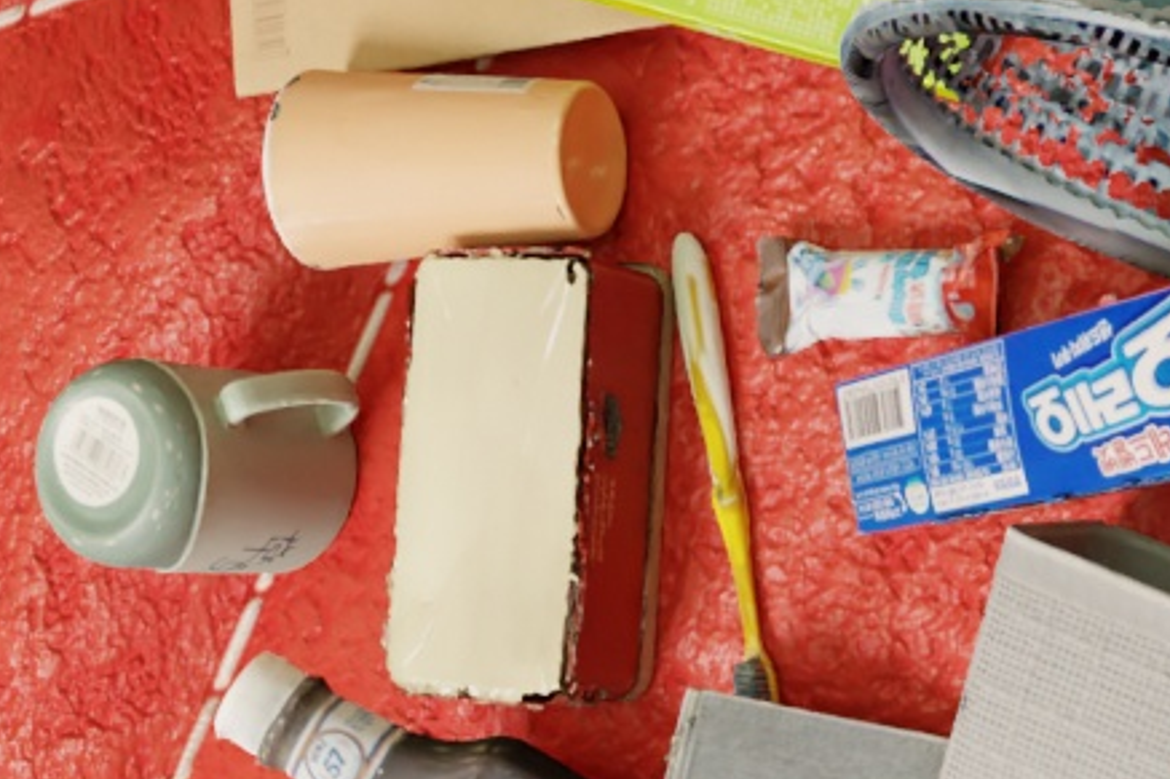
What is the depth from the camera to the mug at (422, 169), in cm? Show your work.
Opposite edges: (261, 169), (628, 169)
Actual span across the view ~ 14.0 cm
Span in the image = 628 - 261 = 367 px
Focal length ~ 2460 px
Depth = focal length * actual span / span in the image = 2460 * 14.0 / 367 = 93.8 cm
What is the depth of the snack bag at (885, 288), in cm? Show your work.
Opposite edges: (757, 295), (998, 295)
Actual span across the view ~ 8.5 cm
Span in the image = 998 - 757 = 241 px
Depth = focal length * actual span / span in the image = 2460 * 8.5 / 241 = 86.8 cm
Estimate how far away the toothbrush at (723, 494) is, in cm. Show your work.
Opposite edges: (684, 232), (759, 700)
Actual span across the view ~ 17.4 cm
Span in the image = sqrt((759 - 684)**2 + (700 - 232)**2) = 474 px
Depth = focal length * actual span / span in the image = 2460 * 17.4 / 474 = 90.3 cm
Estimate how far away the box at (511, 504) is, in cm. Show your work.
Opposite edges: (546, 248), (514, 705)
Actual span across the view ~ 17.0 cm
Span in the image = sqrt((546 - 514)**2 + (705 - 248)**2) = 458 px
Depth = focal length * actual span / span in the image = 2460 * 17.0 / 458 = 91.3 cm
